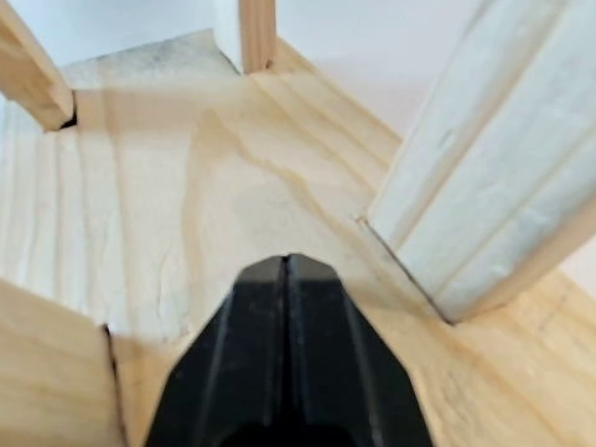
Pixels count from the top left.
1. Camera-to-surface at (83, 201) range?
12.6cm
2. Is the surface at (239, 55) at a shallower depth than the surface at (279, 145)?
no
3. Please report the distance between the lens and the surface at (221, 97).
16.9cm
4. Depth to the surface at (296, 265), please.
8.0cm
